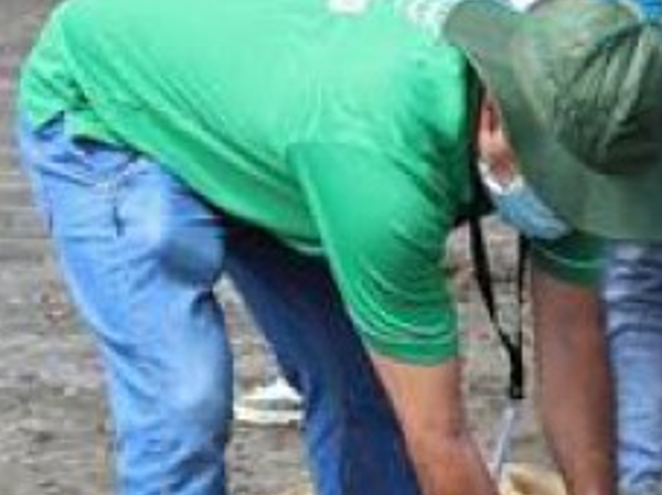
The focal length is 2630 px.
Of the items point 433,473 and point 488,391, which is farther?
point 488,391

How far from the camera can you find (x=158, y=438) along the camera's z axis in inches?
163

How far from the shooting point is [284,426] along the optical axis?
21.4 ft

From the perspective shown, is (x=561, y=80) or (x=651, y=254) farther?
(x=651, y=254)

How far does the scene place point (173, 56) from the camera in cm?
417

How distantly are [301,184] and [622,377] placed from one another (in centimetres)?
155

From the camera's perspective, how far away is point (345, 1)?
13.3 feet

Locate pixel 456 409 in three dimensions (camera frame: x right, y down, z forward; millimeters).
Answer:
(180, 232, 3777)

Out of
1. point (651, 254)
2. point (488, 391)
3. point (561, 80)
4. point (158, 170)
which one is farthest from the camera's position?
point (488, 391)

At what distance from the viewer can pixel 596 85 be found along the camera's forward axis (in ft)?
11.6

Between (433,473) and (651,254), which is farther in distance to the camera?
(651,254)

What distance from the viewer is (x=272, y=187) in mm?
4041

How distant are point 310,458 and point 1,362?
2.79 metres

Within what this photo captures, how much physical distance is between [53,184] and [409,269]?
855 mm

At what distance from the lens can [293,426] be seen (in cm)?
651

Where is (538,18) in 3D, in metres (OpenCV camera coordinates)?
(0.29, -0.32, 3.70)

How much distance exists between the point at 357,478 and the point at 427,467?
0.77 m

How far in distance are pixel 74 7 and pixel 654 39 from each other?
1.17 meters

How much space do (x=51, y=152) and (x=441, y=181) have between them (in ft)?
2.84

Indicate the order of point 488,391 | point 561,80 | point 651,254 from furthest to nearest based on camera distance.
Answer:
1. point 488,391
2. point 651,254
3. point 561,80

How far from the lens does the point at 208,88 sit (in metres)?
4.08

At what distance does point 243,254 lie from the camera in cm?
438

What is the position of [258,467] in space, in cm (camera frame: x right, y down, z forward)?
(-17, 52, 622)
